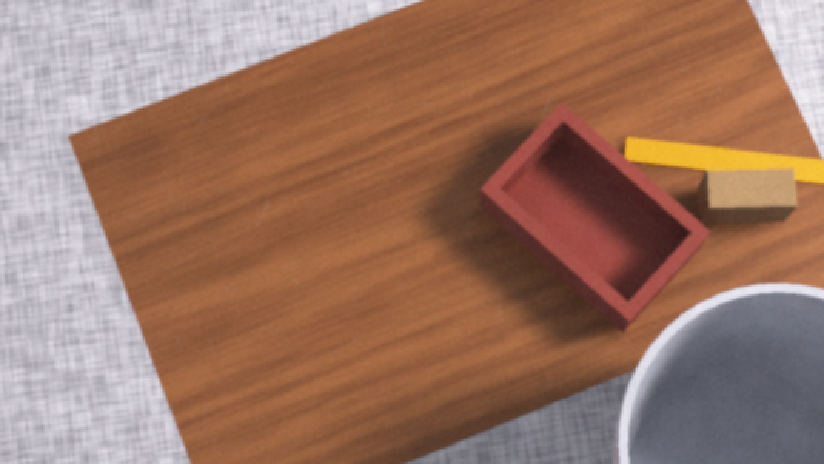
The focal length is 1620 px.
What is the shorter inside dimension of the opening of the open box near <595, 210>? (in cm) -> 5.5cm
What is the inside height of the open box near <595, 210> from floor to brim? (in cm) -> 3.0cm
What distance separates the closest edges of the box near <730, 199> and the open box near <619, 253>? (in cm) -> 1.0cm
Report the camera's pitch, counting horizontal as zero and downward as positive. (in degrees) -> 76 degrees
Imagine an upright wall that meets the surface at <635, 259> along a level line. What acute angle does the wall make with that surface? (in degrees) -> 90 degrees
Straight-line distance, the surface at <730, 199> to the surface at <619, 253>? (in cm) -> 7.3cm
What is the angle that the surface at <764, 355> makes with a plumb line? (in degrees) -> 10 degrees
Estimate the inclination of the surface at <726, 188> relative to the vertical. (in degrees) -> 90 degrees
